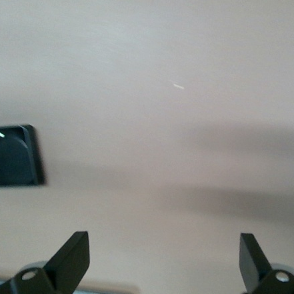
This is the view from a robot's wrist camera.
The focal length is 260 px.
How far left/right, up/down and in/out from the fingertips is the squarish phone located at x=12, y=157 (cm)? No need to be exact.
left: 21 centimetres, up: 2 centimetres, forward: 18 centimetres
